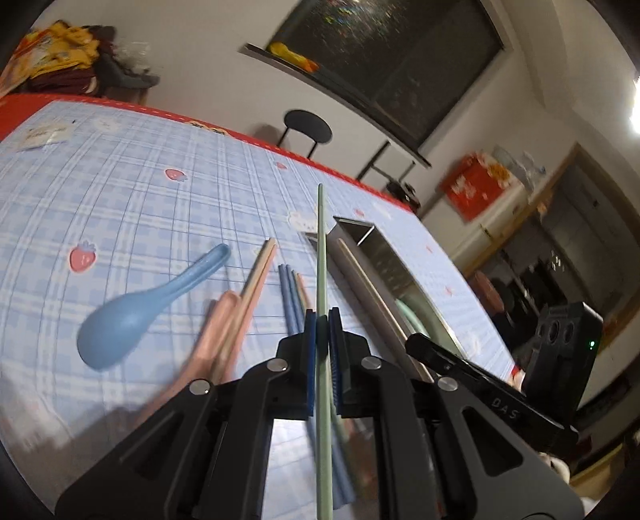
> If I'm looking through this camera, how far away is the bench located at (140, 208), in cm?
18.5 centimetres
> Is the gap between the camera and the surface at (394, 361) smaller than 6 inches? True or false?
false
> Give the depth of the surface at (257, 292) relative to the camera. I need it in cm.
20.7 centimetres
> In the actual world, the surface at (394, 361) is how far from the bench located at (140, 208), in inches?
12.0 inches
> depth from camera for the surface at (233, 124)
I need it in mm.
1031 millimetres
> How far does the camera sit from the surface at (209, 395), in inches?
2.4 inches
